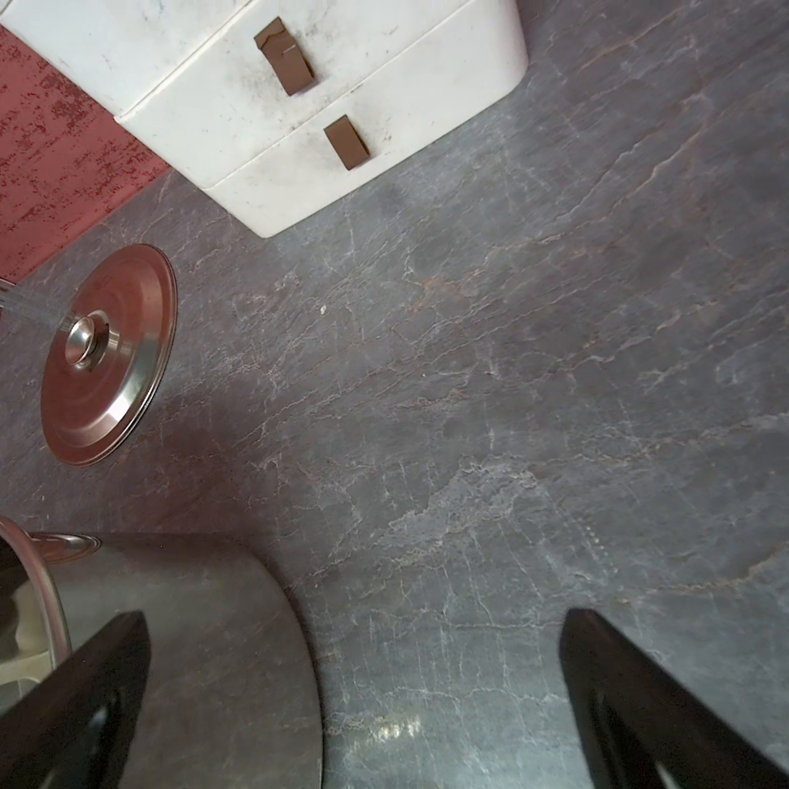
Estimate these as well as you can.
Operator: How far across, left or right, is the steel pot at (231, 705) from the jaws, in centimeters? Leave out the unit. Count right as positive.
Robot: -6.1
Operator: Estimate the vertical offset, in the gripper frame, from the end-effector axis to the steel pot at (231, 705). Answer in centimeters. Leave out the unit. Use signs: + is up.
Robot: -15.1
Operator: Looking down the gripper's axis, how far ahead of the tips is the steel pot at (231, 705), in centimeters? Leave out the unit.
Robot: 7.2
